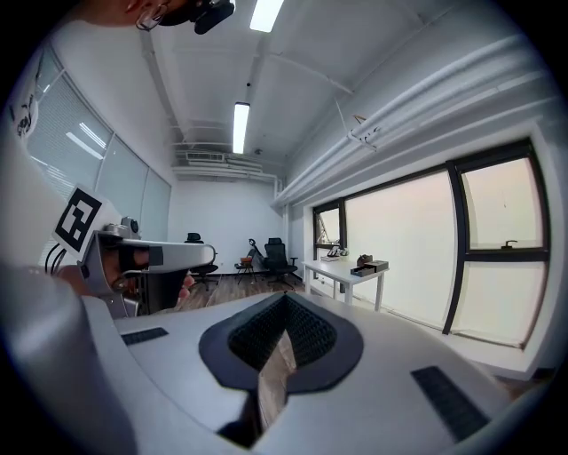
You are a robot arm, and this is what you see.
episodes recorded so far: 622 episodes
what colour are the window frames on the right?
the window frames are black.
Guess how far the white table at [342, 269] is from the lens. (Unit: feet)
4.3 feet
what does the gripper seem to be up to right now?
being held up in an office room
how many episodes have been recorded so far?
622 episodes
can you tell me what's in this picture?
it's a fisheye view from a gripper in a white office room with a desk by big windows, dark office chairs at the back and strip lights on the ceiling.
